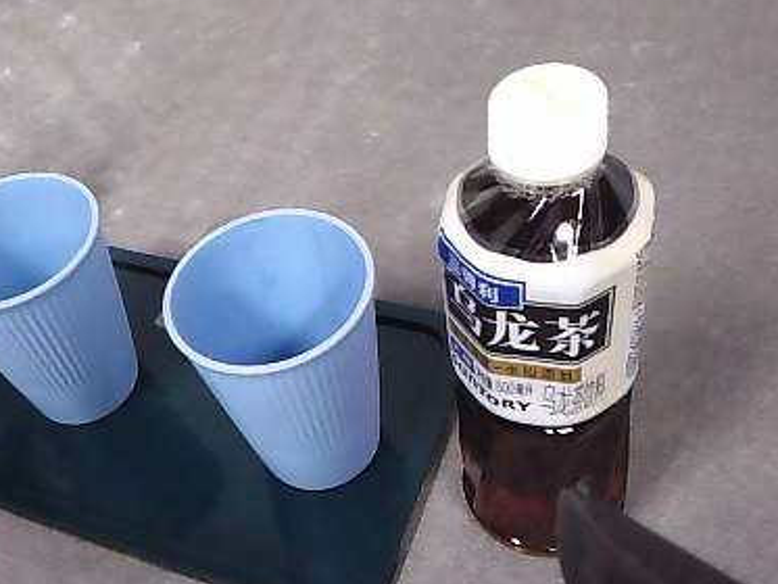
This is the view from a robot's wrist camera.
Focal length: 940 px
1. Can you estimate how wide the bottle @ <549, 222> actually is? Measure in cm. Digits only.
5.7
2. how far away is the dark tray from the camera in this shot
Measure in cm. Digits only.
43.3
